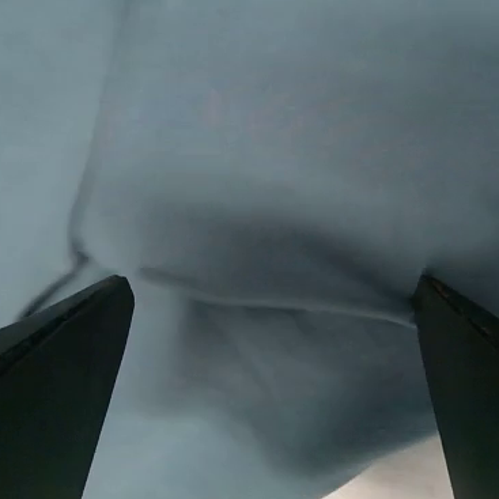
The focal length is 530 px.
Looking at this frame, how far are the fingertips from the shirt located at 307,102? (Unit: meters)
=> 0.052
